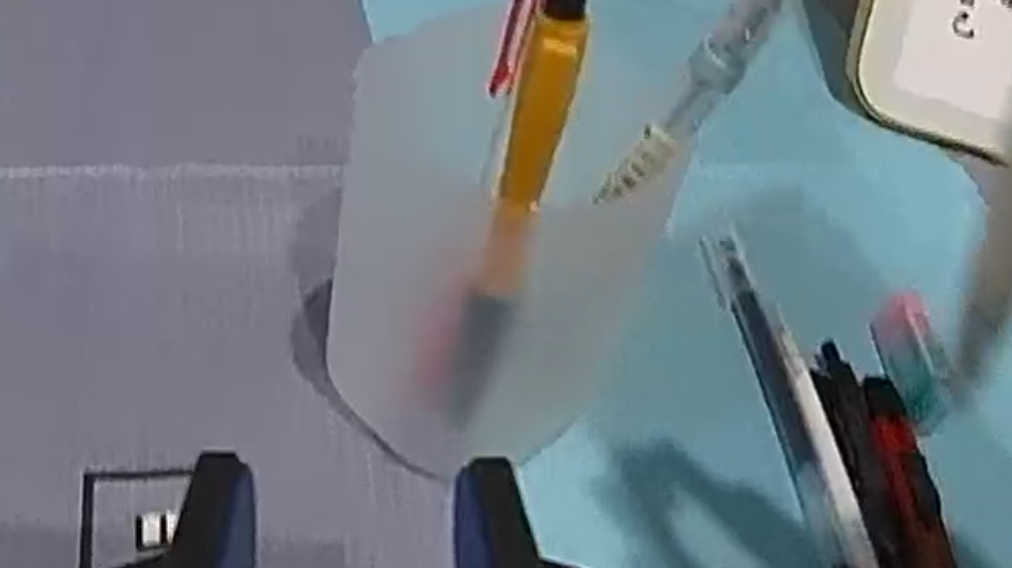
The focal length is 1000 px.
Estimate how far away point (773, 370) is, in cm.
28.9
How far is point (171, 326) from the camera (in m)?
0.278
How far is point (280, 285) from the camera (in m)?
0.296
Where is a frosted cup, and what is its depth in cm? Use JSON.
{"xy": [420, 176], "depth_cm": 19.7}
